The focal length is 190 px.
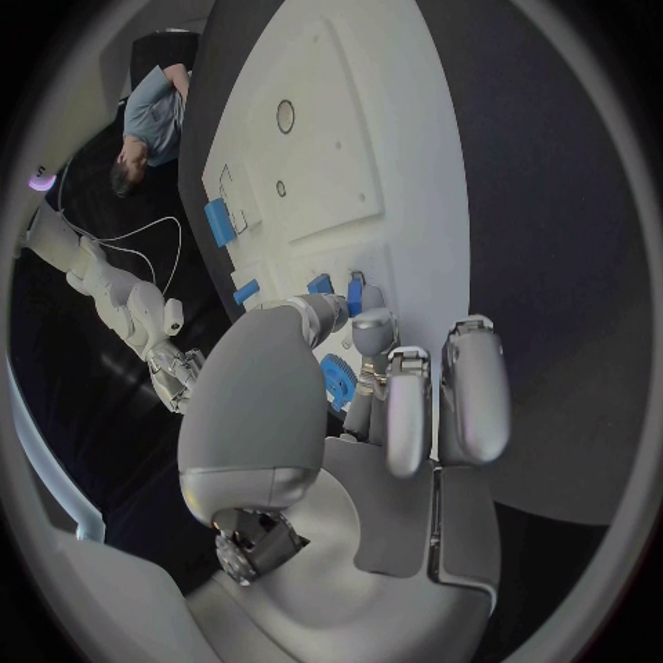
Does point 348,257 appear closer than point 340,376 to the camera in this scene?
Yes

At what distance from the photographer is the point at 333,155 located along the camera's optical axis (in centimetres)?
10.5

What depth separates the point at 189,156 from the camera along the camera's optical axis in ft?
0.831

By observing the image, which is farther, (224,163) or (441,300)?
(224,163)

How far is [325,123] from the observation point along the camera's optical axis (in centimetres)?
9.6

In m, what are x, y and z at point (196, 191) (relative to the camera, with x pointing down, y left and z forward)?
(-0.247, 0.302, 0.302)

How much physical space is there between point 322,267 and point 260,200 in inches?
4.03

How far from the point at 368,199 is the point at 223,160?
22.5 centimetres

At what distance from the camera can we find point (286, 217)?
0.529ft

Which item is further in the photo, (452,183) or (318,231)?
(318,231)

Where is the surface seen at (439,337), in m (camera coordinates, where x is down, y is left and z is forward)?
(0.003, -0.079, 0.129)

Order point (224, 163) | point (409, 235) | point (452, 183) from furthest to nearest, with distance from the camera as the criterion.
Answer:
point (224, 163) > point (409, 235) > point (452, 183)

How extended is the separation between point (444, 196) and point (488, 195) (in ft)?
0.082

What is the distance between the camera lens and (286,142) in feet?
0.396

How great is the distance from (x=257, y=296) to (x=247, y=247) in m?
0.064

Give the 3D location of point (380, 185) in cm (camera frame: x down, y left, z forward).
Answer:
(-7.4, -2.9, 10.3)

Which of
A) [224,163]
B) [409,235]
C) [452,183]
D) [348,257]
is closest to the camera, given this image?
[452,183]

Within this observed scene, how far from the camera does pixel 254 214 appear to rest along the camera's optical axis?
0.625ft

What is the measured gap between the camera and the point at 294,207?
0.488 ft

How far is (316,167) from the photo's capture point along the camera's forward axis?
0.383 ft

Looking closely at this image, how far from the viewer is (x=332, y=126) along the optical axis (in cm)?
9.4

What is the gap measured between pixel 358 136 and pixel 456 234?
0.075 meters

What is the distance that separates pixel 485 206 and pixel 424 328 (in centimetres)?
8.1
